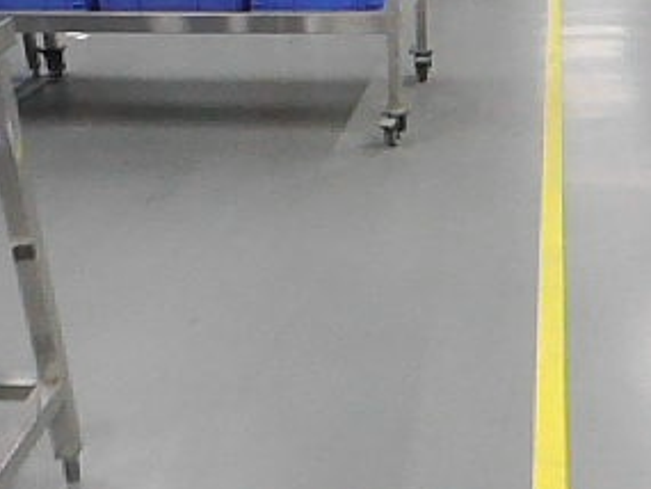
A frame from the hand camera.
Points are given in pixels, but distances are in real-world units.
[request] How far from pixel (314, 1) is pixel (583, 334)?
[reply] 1.53 m
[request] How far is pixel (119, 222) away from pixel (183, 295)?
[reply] 0.49 m
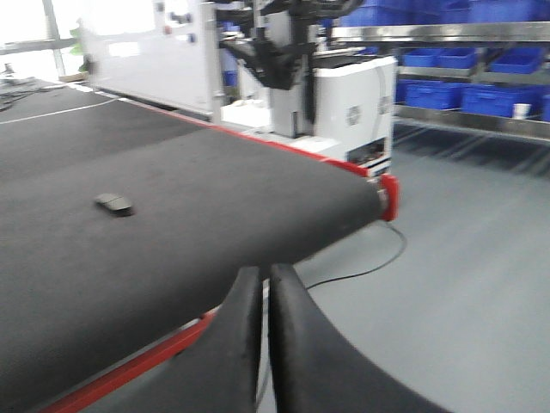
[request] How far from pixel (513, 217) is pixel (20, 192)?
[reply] 2.25 m
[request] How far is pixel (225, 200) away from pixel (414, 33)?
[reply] 2.59 m
